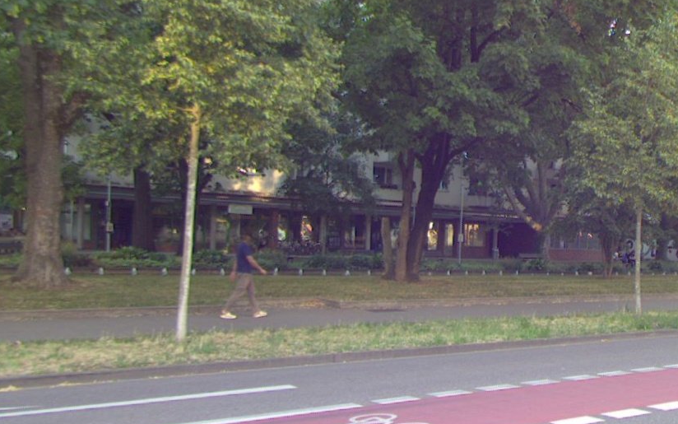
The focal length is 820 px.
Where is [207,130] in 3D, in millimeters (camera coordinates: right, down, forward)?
(-1975, -1200, 13366)

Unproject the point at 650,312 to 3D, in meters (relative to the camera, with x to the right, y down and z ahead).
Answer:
(7.05, 2.18, 17.65)

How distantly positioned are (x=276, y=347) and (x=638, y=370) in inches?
202

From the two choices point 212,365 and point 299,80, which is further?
point 299,80

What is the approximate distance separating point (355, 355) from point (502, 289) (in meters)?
10.9

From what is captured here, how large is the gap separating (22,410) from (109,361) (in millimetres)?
2513

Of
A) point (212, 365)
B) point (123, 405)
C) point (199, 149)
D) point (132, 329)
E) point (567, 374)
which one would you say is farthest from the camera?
point (132, 329)

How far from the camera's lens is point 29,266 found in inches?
728

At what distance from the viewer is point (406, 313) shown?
17.4 metres

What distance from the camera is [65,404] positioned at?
8464 mm

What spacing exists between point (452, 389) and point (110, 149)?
653cm

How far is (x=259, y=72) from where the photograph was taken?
36.3 feet

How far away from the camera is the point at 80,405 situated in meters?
8.37

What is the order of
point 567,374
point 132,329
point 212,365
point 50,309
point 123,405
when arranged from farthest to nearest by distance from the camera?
point 50,309
point 132,329
point 212,365
point 567,374
point 123,405

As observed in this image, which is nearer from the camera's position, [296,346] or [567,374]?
[567,374]

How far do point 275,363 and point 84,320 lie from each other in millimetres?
5187

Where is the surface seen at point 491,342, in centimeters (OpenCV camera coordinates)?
(250, 206, 1319)

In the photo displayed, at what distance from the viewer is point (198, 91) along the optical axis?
1113 centimetres

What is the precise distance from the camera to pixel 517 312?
18099mm

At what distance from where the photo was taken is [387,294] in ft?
64.9

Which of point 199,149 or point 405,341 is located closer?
point 199,149

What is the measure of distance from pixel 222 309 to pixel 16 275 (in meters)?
4.97

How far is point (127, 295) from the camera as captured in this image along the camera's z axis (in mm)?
17445
